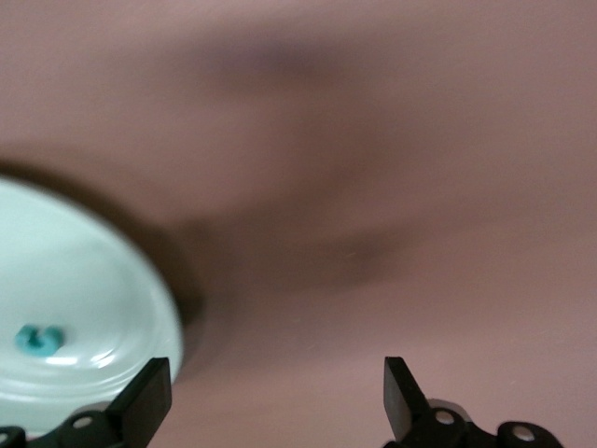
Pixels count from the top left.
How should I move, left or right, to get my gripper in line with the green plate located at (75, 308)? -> Left
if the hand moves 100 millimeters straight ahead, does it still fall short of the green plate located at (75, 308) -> No
